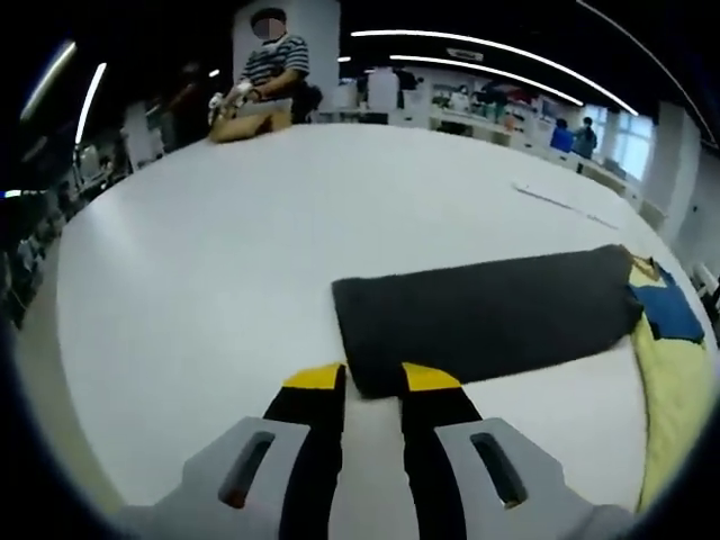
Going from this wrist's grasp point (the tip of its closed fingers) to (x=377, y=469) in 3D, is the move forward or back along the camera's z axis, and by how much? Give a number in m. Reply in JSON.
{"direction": "back", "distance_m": 0.043}

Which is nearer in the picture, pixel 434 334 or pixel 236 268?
pixel 434 334

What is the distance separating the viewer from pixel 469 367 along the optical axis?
123 millimetres

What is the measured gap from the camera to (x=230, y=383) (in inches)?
4.32

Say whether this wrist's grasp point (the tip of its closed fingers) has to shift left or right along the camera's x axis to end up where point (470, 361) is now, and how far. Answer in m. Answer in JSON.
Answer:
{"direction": "right", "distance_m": 0.063}

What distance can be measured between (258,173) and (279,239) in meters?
0.263

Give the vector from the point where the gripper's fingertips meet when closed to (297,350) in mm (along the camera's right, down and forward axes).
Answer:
(-41, 1, 8)

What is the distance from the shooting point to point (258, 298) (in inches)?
6.41

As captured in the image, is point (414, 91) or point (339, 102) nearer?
point (414, 91)

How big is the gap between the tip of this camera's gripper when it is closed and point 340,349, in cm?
1.9

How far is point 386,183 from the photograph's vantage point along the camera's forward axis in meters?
0.341

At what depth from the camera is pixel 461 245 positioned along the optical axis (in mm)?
221

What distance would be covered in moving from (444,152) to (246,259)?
1.808 ft

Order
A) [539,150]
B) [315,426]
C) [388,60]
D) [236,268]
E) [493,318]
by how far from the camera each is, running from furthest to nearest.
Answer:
[388,60], [539,150], [236,268], [493,318], [315,426]

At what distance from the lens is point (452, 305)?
0.526 feet

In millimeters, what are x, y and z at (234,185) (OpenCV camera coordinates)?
(-242, -143, 359)

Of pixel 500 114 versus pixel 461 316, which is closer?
pixel 461 316

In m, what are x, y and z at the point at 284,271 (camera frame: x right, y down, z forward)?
(-0.070, 0.005, 0.187)

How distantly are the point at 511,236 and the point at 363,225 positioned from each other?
0.169m

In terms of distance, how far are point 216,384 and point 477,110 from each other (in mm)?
6069

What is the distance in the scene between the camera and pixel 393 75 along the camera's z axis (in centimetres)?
177.8

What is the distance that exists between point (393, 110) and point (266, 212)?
2.278 m

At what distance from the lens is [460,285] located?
0.569 feet

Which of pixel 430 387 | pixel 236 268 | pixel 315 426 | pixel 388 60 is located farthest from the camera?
pixel 388 60

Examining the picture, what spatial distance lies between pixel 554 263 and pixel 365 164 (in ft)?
1.170

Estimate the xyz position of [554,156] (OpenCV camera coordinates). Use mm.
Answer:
(1818, -1071, 1653)

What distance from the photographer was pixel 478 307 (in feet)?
0.502
